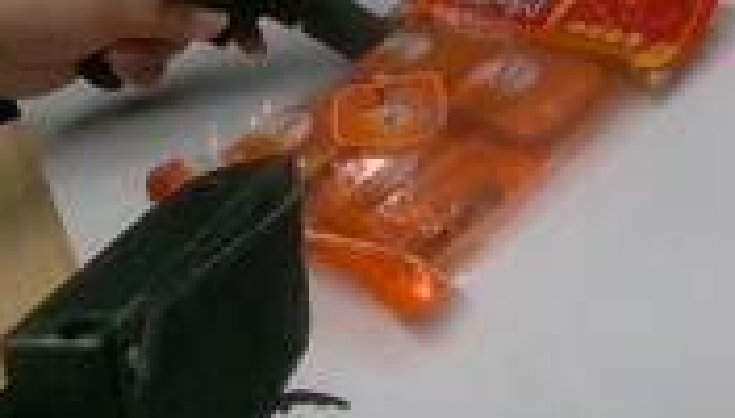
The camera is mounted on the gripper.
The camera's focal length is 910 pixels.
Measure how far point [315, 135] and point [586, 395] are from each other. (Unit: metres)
0.182 metres

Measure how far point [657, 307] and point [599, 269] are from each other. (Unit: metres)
0.030 metres

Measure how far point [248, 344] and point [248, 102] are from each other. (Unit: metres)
0.427 metres

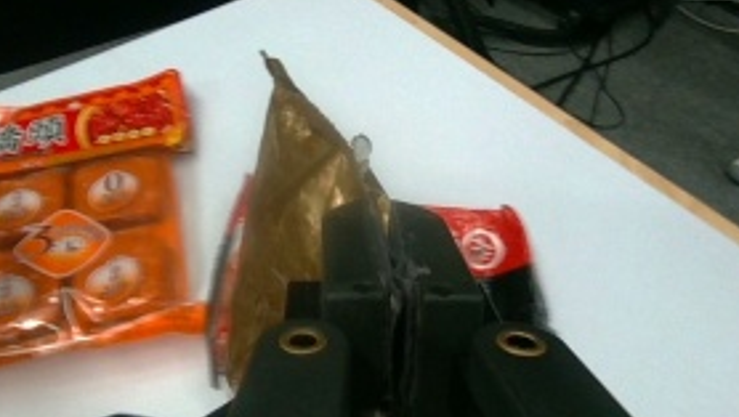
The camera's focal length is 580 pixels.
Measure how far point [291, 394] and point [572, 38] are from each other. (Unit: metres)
1.809 metres

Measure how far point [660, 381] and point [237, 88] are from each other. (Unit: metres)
0.392 metres

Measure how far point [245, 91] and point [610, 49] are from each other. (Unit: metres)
1.464 metres

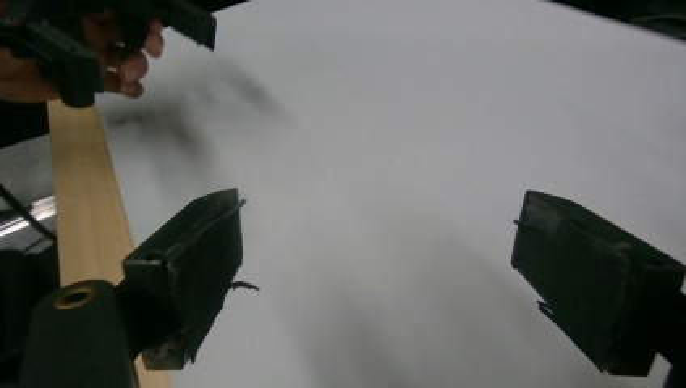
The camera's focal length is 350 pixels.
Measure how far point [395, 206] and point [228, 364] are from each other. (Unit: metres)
0.140 metres

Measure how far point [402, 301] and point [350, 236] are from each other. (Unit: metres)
0.054 metres

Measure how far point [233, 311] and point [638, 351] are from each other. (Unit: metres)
0.189 metres

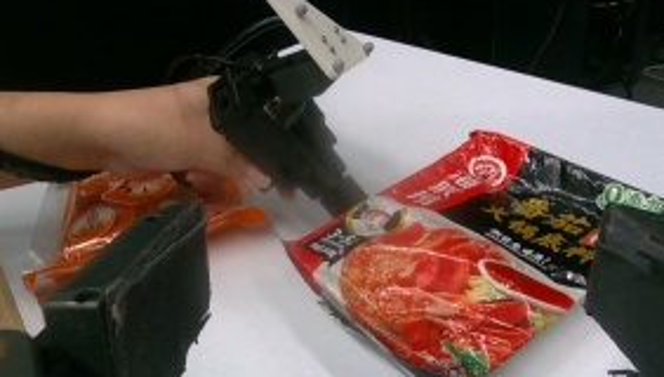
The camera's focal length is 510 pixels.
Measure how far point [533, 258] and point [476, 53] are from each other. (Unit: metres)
1.466 metres

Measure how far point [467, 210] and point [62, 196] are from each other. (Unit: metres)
0.346 metres

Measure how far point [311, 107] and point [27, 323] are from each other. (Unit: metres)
0.239 metres

